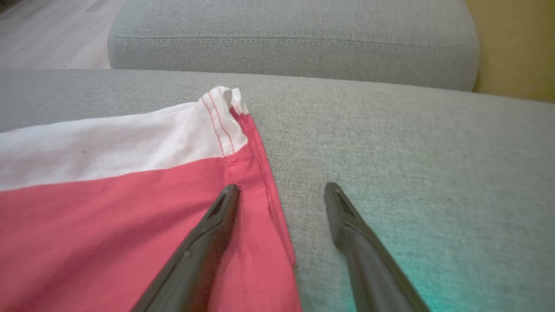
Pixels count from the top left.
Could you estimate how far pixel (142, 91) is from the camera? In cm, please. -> 17.6 cm.
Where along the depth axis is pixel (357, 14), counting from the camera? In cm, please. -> 25.3 cm.
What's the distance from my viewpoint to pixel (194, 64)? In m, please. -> 0.295 m.
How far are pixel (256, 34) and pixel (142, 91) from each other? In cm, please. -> 16.4 cm.
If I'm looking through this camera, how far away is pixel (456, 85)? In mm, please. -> 272 mm.
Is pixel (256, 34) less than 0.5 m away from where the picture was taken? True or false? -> True.
